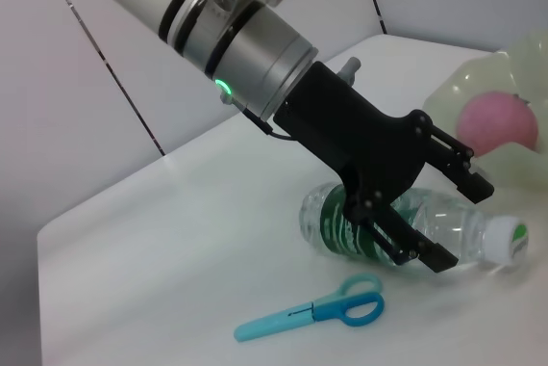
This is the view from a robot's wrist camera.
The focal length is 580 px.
how long is the thing, the scissors handle at column 336, row 309
Measure in centimeters. No need to be exact. 5
distance camera the scissors handle at column 336, row 309
Measure in centimeters. No need to be exact. 44
Between the scissors handle at column 336, row 309 and the bottle cap at column 506, row 237, how far is it? Measure in centimeters. No need to be exact. 13
